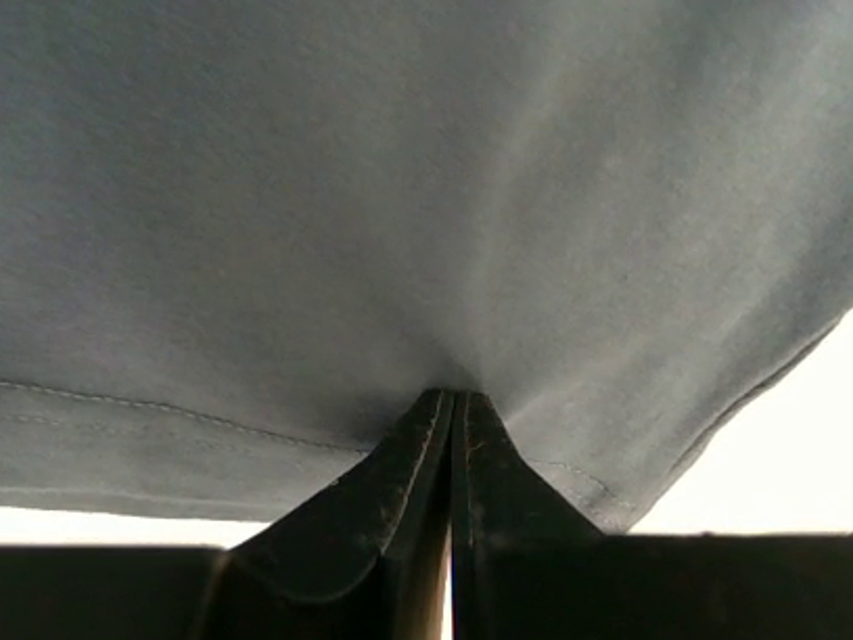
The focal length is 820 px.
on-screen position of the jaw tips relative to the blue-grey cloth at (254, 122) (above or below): below
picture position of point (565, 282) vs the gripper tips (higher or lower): higher
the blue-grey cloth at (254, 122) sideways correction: left 1 inch
